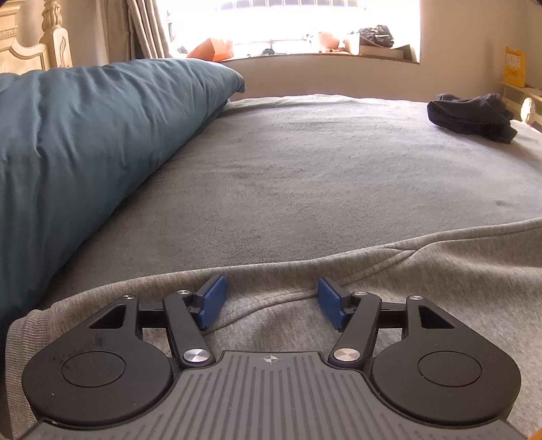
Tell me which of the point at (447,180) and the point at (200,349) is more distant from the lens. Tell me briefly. The point at (447,180) is more distant.
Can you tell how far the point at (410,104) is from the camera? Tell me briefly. That's 58.3 cm.
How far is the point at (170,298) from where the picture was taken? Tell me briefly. I'd say 9.3 cm.
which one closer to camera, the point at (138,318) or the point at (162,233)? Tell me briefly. Pretty sure it's the point at (138,318).
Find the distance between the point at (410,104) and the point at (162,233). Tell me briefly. Somewhere around 69.7 cm.
